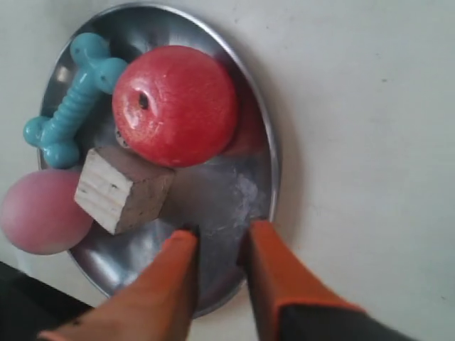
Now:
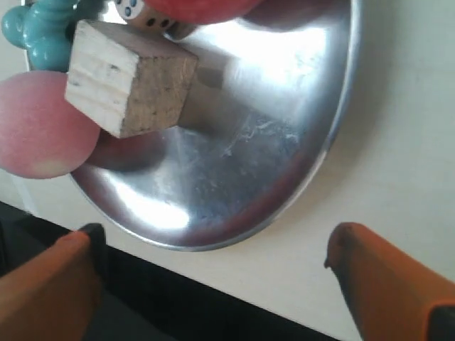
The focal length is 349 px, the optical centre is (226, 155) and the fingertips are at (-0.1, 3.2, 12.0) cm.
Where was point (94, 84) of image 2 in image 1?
[98, 194]
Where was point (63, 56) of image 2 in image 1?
[70, 157]
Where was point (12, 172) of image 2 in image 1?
[24, 250]
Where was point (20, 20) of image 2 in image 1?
[39, 129]
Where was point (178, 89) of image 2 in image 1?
[159, 195]
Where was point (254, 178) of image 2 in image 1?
[214, 265]
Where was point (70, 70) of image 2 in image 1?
[80, 181]
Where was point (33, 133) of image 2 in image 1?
[45, 222]
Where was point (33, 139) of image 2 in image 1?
[45, 226]
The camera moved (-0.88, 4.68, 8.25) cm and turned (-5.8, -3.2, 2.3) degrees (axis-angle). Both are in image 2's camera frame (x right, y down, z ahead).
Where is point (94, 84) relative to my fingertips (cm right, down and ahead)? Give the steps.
In image 1: (98, 194)
Lens distortion: small
Without the rotation = (98, 194) rotated by (5.8, 3.2, -2.3) degrees = (121, 163)
Disparity in y = 163 - 84 = 79 px
Pixels from centre = 163 - 155 = 8 px
Depth = (focal length × move down - pixels from centre × move ahead) / disparity = (349 × 4.68 - 8 × 8.25) / 79 = (1633.32 - 66) / 79 = 1567.32 / 79 = 19.8 cm
Right of the camera = (x - centre x) × depth / focal length = (94 - 226) × 19.8 / 349 = -7.5 cm
Down from the camera = (y - centre y) × depth / focal length = (84 - 155) × 19.8 / 349 = -4.0 cm
From the fingertips = (right, down, depth) - fingertips = (-7.5, -4.0, 19.8) - (-0.1, 3.2, 12.0) = (-7.4, -7.2, 7.8) cm
If I closed now, would that point be between the fingertips? no
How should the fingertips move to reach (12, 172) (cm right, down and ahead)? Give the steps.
In image 1: (24, 250)
Lens distortion: small
Without the rotation = (24, 250) rotated by (5.8, 3.2, -2.3) degrees = (56, 218)
Disparity in y = 218 - 172 = 46 px
Pixels from centre = 218 - 155 = 63 px
Depth = (focal length × move down - pixels from centre × move ahead) / disparity = (349 × 4.68 - 63 × 8.25) / 46 = (1633.32 - 519.75) / 46 = 1113.57 / 46 = 24.2 cm
Right of the camera ≈ -14.7 cm
Down from the camera ≈ 1.2 cm
From the fingertips = (right, down, depth) - fingertips = (-14.7, 1.2, 24.2) - (-0.1, 3.2, 12.0) = (-14.6, -2.0, 12.2) cm
If I closed now, would that point be between the fingertips? no
